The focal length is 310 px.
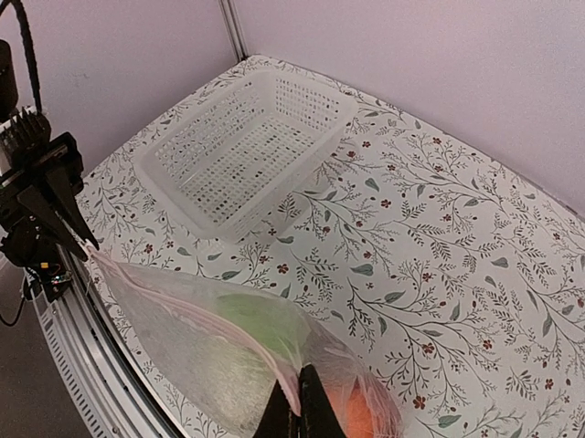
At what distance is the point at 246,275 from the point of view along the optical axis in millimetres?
471

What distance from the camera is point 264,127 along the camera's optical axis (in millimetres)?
649

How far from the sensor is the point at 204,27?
2.453ft

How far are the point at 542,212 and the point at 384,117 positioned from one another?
0.375m

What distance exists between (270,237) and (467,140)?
44.5 cm

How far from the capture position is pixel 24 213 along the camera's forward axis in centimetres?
18.9

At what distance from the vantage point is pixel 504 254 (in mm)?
420

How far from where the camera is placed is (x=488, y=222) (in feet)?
1.487

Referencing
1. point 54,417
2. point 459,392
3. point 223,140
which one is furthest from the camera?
point 223,140

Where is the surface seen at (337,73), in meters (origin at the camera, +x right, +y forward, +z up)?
(0.107, 0.702, 0.352)

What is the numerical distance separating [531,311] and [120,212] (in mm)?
774

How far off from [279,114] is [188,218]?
34.9cm

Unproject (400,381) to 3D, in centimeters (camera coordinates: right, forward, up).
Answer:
(14.0, 35.3, -21.5)

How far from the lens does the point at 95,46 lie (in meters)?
0.558

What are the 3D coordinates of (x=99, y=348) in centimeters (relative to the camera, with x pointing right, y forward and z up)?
(-33.2, 42.9, -22.3)

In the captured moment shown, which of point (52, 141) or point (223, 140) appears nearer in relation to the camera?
point (52, 141)

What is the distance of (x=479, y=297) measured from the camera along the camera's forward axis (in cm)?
39.3

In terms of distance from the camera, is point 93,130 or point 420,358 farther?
point 93,130

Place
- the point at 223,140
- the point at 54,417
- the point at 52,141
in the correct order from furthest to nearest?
the point at 223,140 > the point at 54,417 > the point at 52,141

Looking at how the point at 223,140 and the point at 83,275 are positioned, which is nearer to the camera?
the point at 83,275

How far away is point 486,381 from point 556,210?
34.8cm

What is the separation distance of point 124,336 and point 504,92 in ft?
2.514

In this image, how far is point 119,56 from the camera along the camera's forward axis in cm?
61.8
